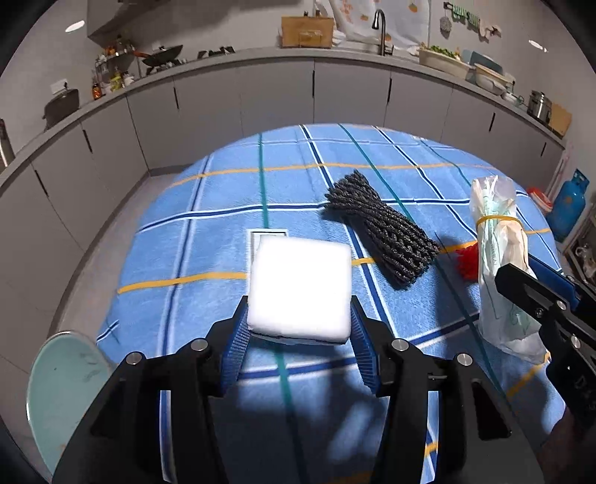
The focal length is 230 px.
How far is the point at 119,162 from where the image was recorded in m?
1.093

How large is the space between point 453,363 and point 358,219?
0.177 meters

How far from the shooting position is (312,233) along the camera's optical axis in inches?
8.41

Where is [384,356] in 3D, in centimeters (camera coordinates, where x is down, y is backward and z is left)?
(4.1, -7.3, -3.1)

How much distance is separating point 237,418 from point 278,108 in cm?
137.4

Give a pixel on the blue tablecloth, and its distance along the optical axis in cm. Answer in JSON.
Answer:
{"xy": [209, 209], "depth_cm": 22.7}

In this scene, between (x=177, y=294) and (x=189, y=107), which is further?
(x=189, y=107)

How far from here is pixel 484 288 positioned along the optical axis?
0.106 meters

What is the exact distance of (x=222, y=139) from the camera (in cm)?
129.9

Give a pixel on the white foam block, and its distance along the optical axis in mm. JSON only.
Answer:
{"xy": [301, 285], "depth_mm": 114}

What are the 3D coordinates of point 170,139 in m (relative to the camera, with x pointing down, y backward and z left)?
(-0.715, -1.274, 0.870)

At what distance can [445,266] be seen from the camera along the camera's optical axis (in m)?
0.189

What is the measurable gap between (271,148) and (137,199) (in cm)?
146.3

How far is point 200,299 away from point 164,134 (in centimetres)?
157.6

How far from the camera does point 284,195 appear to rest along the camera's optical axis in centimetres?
24.8

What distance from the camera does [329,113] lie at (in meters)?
1.163

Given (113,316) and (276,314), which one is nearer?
(276,314)

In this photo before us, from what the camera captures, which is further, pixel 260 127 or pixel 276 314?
pixel 260 127

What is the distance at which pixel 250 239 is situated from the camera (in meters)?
0.202
